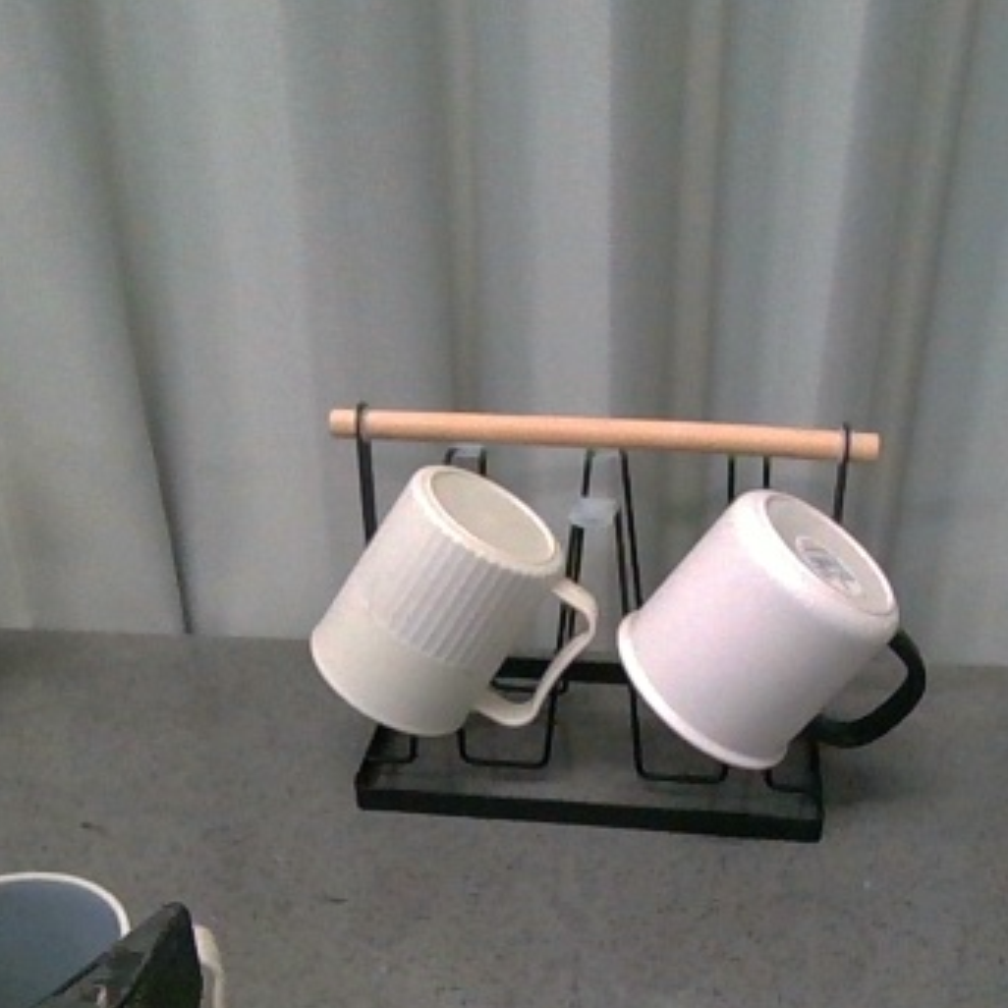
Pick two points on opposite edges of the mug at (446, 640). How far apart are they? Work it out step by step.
True span ≈ 11.7 cm
Edges: (389, 727), (533, 511)
Span in the image = √((533 - 389)² + (727 - 511)²) = 260 px
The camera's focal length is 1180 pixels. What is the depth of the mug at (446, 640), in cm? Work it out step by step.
Distance from the camera = focal length · true span / span in the image = 1180 · 11.7 / 260 = 53.1 cm
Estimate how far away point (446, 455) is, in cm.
57.8
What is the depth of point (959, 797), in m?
0.58
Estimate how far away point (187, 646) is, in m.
0.71
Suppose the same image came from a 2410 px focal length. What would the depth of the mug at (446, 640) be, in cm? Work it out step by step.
Distance from the camera = focal length · true span / span in the image = 2410 · 11.7 / 260 = 108.5 cm
